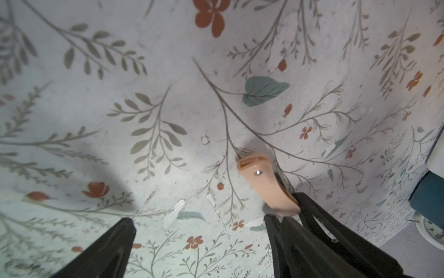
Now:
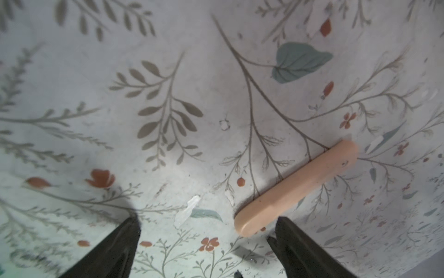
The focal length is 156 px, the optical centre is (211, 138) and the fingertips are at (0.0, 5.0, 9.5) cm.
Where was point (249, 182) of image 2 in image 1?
[228, 185]
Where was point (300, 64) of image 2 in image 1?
[264, 92]
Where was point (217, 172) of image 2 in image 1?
[199, 179]
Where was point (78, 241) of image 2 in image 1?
[72, 248]
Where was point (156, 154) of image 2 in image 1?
[146, 166]
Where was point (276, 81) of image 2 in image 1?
[246, 105]
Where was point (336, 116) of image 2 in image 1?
[296, 130]
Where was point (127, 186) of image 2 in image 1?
[120, 195]
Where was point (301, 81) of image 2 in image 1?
[266, 104]
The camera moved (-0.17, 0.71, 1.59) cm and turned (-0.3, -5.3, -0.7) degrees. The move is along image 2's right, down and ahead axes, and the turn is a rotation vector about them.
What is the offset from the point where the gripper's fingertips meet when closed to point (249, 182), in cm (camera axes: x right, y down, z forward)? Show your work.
Match in image 1: (228, 185)
Lens distortion: small
Without the rotation = (228, 185) rotated by (0.3, 5.3, 0.7) degrees = (242, 185)
Parallax in x = 242 − 249 = -7 px, too small to triangulate
Depth by eye ≈ 10.3 cm
Right of the camera ≈ 2.5 cm
Down from the camera ≈ 2.7 cm
Offset = (right, down, depth) − fingertips = (2.5, 2.7, 10.3) − (0.0, 5.0, 9.5) = (2.5, -2.3, 0.8) cm
Would closing now pinch that exact spot? no
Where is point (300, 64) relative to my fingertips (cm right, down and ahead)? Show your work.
Match in image 1: (264, 92)
Lens distortion: small
Without the rotation = (264, 92) rotated by (0.3, 5.3, 0.7) degrees = (281, 90)
Parallax in y = 90 − 64 = 26 px
Pixels from centre = 90 − 138 = -48 px
Depth = (focal length × move down − pixels from centre × move ahead) ÷ parallax = (156 × 0.71 − (-48) × 1.59) ÷ 26 = (110.76 − (-76.32)) ÷ 26 = 187.08 ÷ 26 = 7.2 cm
Right of the camera ≈ 4.2 cm
Down from the camera ≈ -3.2 cm
Offset = (right, down, depth) − fingertips = (4.2, -3.2, 7.2) − (0.0, 5.0, 9.5) = (4.2, -8.2, -2.3) cm
Would closing now pinch that exact spot? no
